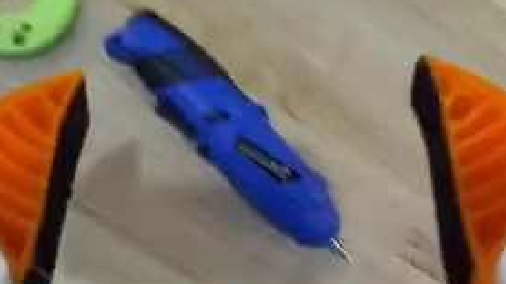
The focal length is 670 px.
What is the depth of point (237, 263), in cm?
47.4
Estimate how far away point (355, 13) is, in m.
0.54
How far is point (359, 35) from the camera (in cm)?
53.2
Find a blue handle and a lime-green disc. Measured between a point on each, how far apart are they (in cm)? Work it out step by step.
Blue handle: at (204, 106), depth: about 44.7 cm
Lime-green disc: at (15, 33), depth: about 44.7 cm
Offset across the image: about 13.6 cm
Depth offset = 44.7 - 44.7 = 0.0 cm
Straight-line distance = sqrt(offset across the image^2 + depth offset^2) = sqrt(13.6^2 + 0.0^2) = 13.6 cm
